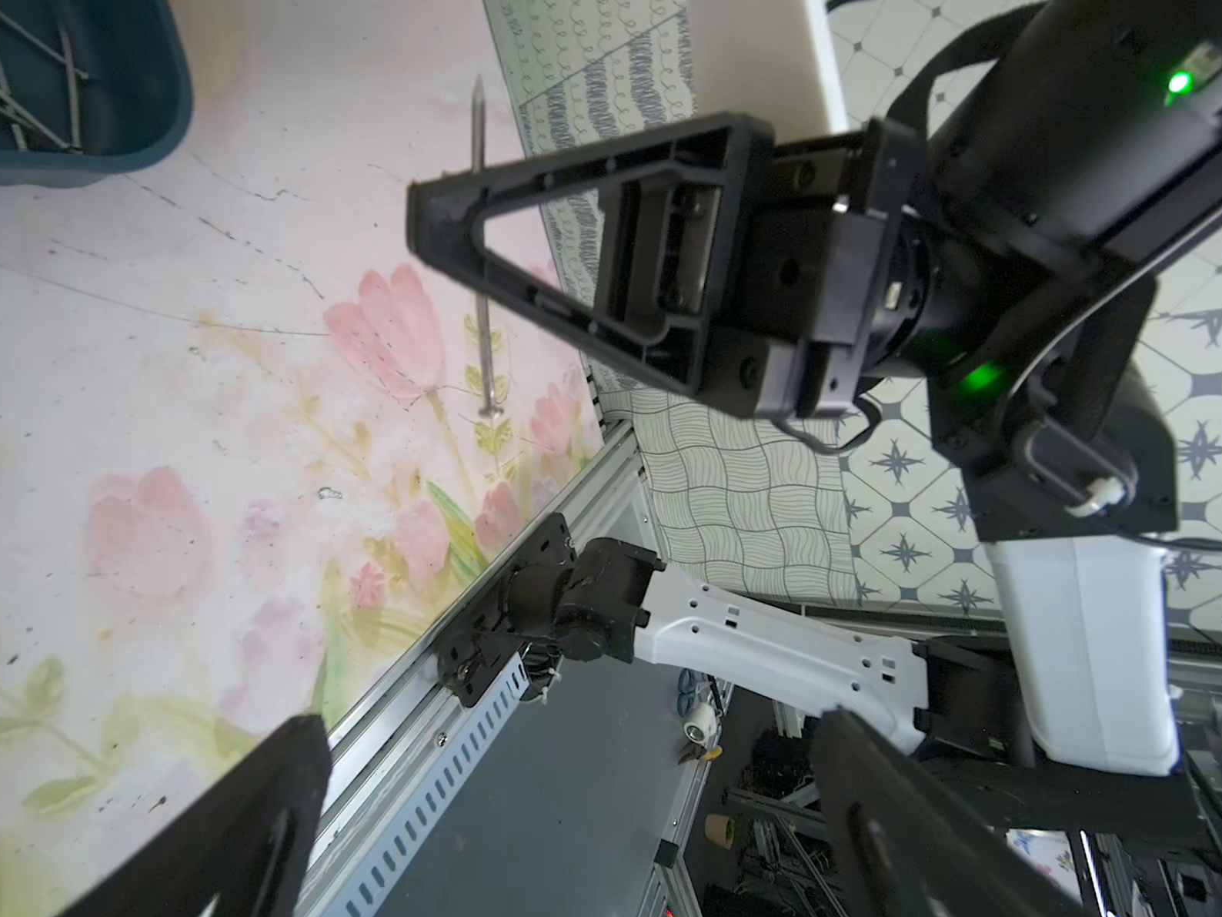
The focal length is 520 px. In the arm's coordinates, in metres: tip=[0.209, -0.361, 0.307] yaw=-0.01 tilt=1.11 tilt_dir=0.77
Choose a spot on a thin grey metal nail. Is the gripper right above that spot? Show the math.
Thin grey metal nail: at (75, 71)
Going straight down, the gripper lands at: (94, 634)
Error right in the picture ≈ -0.052 m
Error up in the picture ≈ 0.255 m
Picture right, in the arm's axes = (cos(yaw), sin(yaw)) = (cos(-0.01), sin(-0.01)) = (1.000, -0.010)
Picture up, in the arm's axes = (-sin(yaw), cos(yaw)) = (0.010, 1.000)
Move = error right · picture right + error up · picture up = -0.052 · (1.000, -0.010) + 0.255 · (0.010, 1.000) = (-0.049, 0.256) m
Goal = tip + move = (0.209, -0.361) + (-0.049, 0.256) = (0.160, -0.105) m
Length of the move = √((-0.049)² + 0.256²) = 0.261 m
Lined up (within 0.02 m)? 0.261 ≥ 0.02, so no
